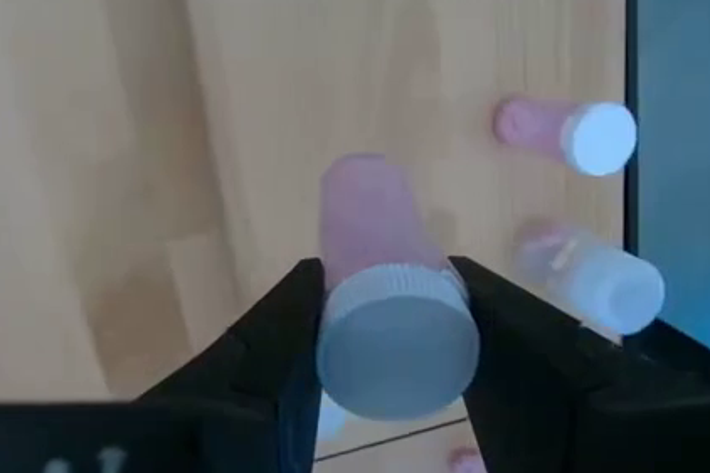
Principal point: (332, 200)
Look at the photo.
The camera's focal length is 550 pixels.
**Could you estimate the x, y, z coordinates of the pink bottle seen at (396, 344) relative to the camera? I'd like them in cm, and the axes are x right, y down, z forward.**
(1.0, 2.2, 8.3)

